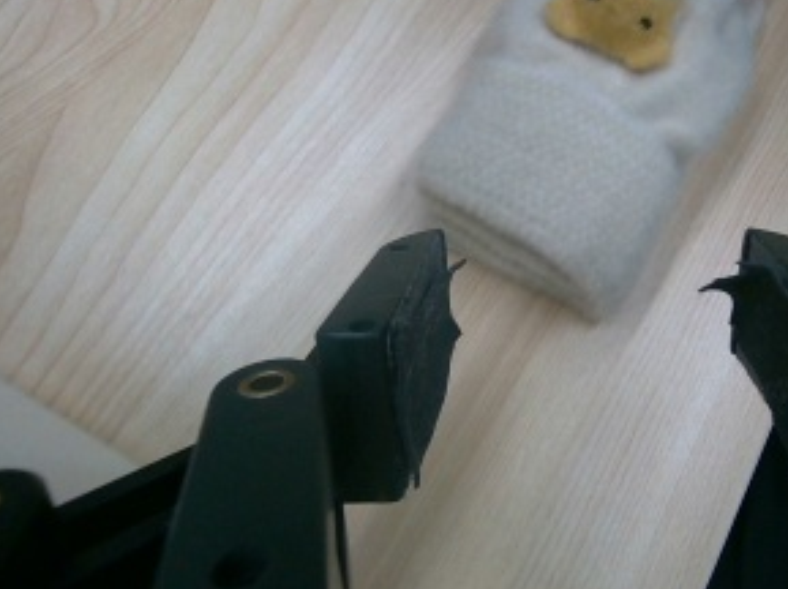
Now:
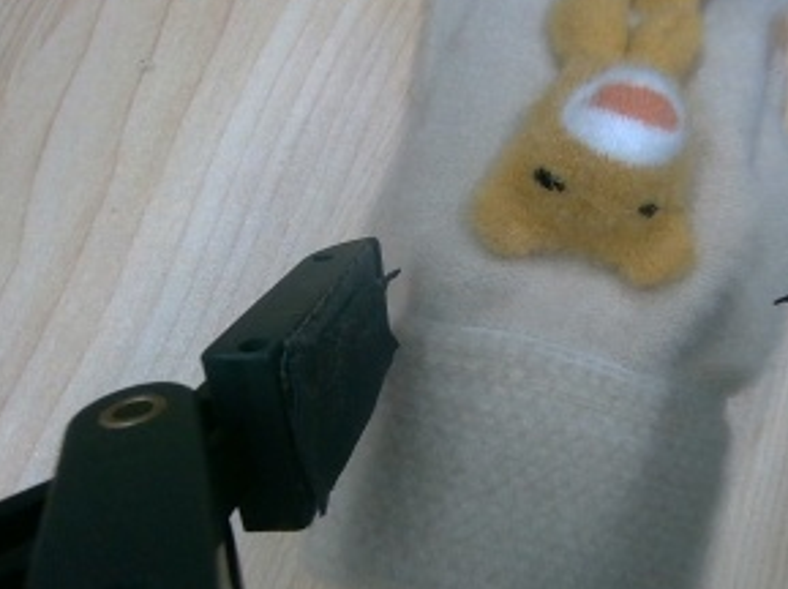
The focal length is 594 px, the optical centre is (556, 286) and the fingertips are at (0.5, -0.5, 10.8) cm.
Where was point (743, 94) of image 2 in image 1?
out of view
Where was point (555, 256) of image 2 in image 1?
[589, 46]
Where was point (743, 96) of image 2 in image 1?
out of view
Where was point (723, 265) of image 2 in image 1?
[687, 71]
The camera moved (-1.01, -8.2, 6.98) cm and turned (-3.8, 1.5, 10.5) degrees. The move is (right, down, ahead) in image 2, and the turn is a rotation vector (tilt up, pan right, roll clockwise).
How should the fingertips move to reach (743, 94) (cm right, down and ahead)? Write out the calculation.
Same point in image 1: out of view, so can't triangulate
Depth ≈ 13.2 cm
Right of the camera = (x − centre x) × depth / focal length = (743 − 556) × 13.2 / 594 = 4.2 cm
Down from the camera = (y − centre y) × depth / focal length = (94 − 286) × 13.2 / 594 = -4.3 cm
From the fingertips = (right, down, depth) − fingertips = (4.2, -4.3, 13.2) − (0.5, -0.5, 10.8) = (3.7, -3.8, 2.4) cm
Would the fingertips close on that exact spot? no
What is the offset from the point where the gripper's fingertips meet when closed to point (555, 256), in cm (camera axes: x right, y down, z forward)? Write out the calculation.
Same point in image 1: (589, 46)
Lens distortion: small
Without the rotation = (589, 46) rotated by (3.8, -1.5, -10.5) degrees = (525, -2)
Parallax in y = -2 − 256 = -258 px
Pixels from centre = -2 − 286 = -288 px
Depth = (focal length × move down − pixels from centre × move ahead) / parallax = (594 × (-8.2) − (-288) × 6.98) / (-258) = (-4870.8 − (-2010.24)) / (-258) = -2860.56 / (-258) = 11.1 cm
Right of the camera = (x − centre x) × depth / focal length = (555 − 556) × 11.1 / 594 = 0.0 cm
Down from the camera = (y − centre y) × depth / focal length = (256 − 286) × 11.1 / 594 = -0.6 cm
From the fingertips = (right, down, depth) − fingertips = (0.0, -0.6, 11.1) − (0.5, -0.5, 10.8) = (-0.5, -0.1, 0.3) cm
Would the fingertips close on that exact spot? yes
